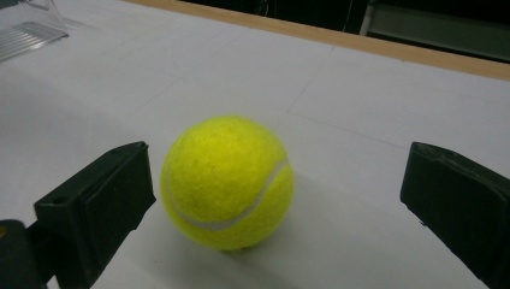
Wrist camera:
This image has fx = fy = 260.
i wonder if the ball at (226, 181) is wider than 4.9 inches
no

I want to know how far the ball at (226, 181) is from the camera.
0.106 meters

